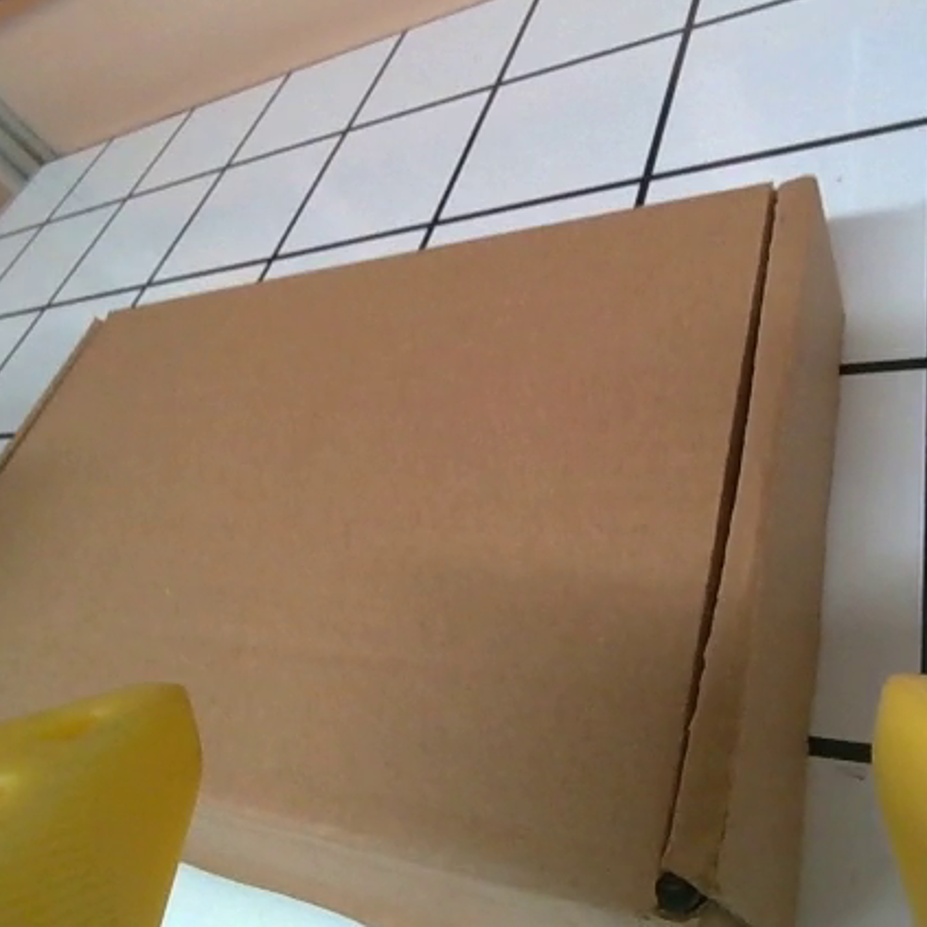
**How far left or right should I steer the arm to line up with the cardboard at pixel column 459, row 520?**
0.6 inches to the left

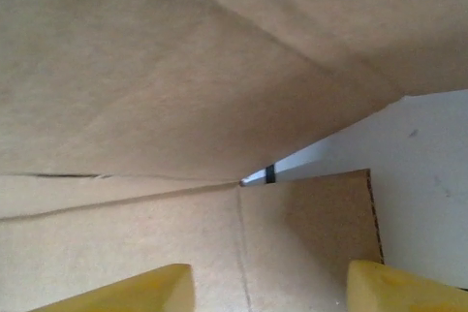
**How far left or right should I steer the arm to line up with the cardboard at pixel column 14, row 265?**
5.4 inches to the left

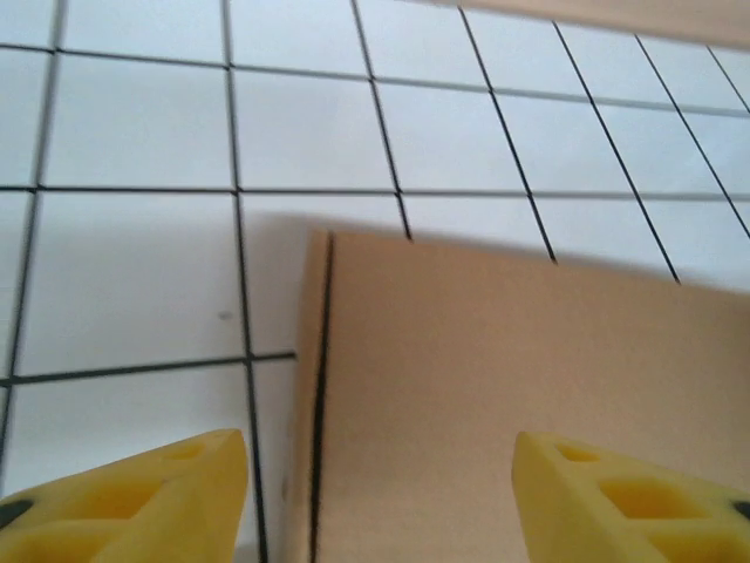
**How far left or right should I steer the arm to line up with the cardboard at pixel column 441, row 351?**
1.3 inches to the right

